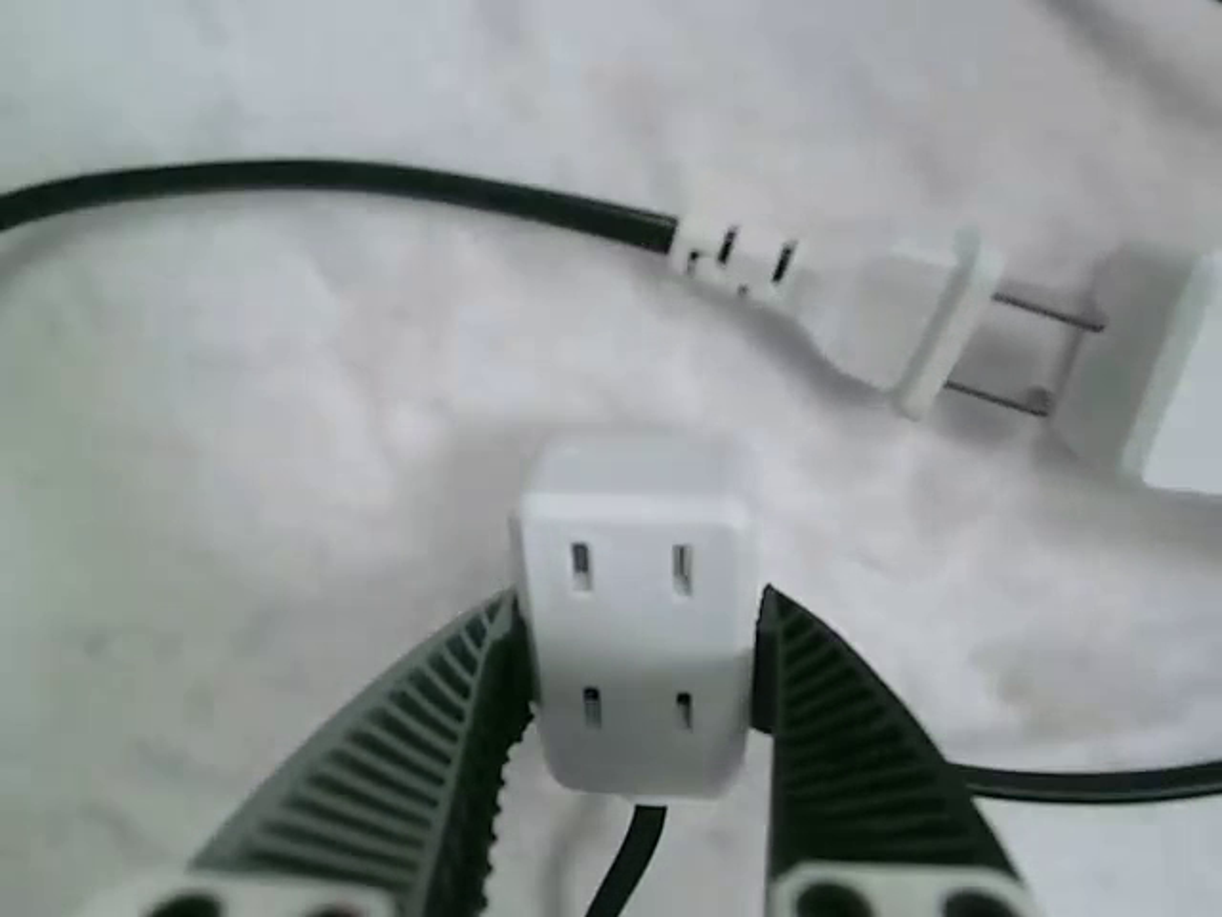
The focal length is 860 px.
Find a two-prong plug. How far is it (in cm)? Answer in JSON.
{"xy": [898, 314], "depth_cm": 11.0}
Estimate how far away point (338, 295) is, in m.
0.12
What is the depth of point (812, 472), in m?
0.13
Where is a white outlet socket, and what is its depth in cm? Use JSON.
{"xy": [636, 574], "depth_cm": 10.4}
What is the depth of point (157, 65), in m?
0.12
